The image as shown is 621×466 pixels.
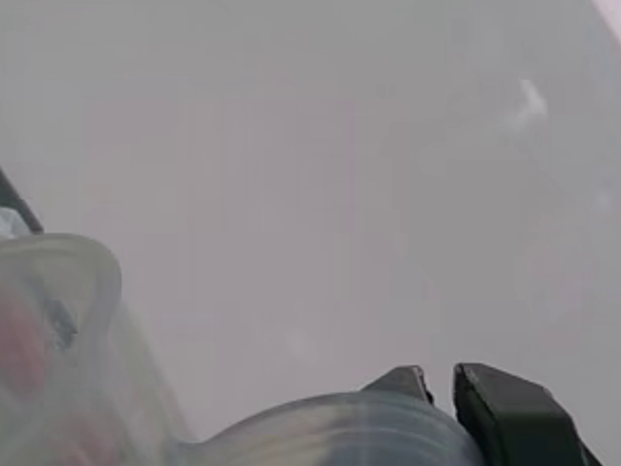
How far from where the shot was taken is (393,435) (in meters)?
0.073

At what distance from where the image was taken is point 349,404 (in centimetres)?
8.0

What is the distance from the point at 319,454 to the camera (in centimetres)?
7.3

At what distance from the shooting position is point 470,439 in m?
0.076

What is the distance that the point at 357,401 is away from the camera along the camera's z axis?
3.14 inches
